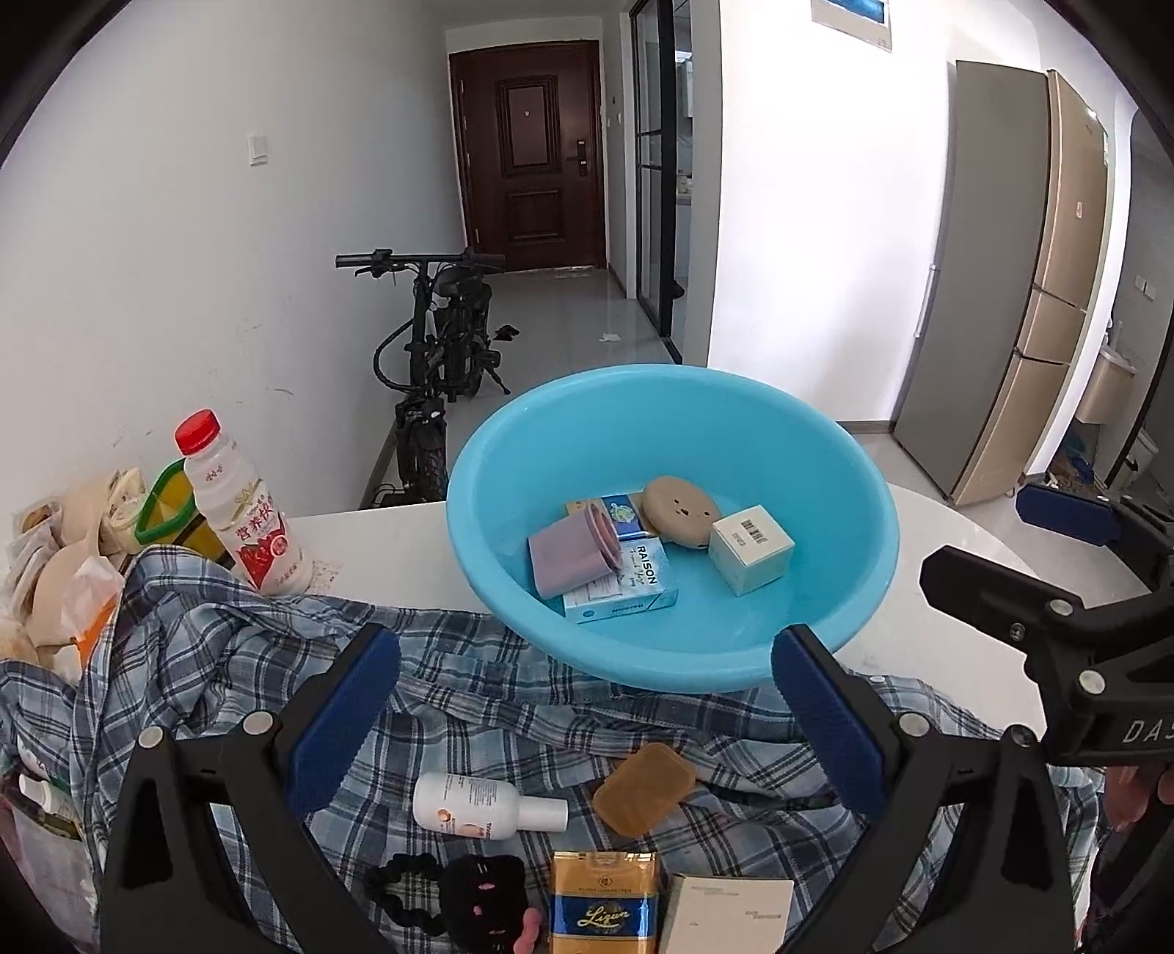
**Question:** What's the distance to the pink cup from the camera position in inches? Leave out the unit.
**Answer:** 12.7

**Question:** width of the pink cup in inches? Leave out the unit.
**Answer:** 2.7

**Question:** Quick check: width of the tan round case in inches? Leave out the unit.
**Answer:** 2.8

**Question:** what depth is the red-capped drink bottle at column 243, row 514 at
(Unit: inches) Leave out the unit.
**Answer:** 11.2

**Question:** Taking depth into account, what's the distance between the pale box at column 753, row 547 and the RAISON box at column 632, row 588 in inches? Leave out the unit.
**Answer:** 3.9

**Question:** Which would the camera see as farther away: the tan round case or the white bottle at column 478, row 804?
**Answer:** tan round case

